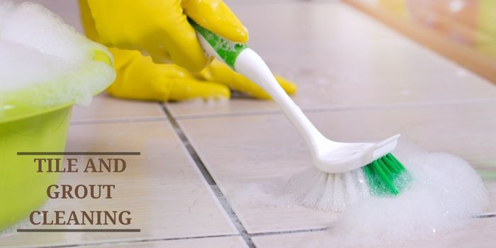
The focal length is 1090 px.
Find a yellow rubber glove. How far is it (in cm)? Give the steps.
Position in the image: (178, 81)
Edge pixels: (117, 75), (295, 91)
Apparent size = sqrt((295 - 117)**2 + (91 - 75)**2) = 179 px
True size ~ 19.0 cm
Distance from the camera = focal length * true size / apparent size = 1090 * 19.0 / 179 = 115.7 cm
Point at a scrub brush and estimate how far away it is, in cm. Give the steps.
Position in the image: (327, 153)
Edge pixels: (190, 21), (397, 193)
Apparent size = sqrt((397 - 190)**2 + (193 - 21)**2) = 269 px
True size ~ 21.3 cm
Distance from the camera = focal length * true size / apparent size = 1090 * 21.3 / 269 = 86.3 cm
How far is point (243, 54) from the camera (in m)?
0.876
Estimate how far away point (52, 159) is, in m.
0.827
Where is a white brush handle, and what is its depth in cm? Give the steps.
Position in the image: (278, 95)
Edge pixels: (240, 52), (327, 143)
Apparent size = sqrt((327 - 240)**2 + (143 - 52)**2) = 126 px
True size ~ 10.1 cm
Distance from the camera = focal length * true size / apparent size = 1090 * 10.1 / 126 = 87.4 cm
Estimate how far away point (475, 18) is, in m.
1.572
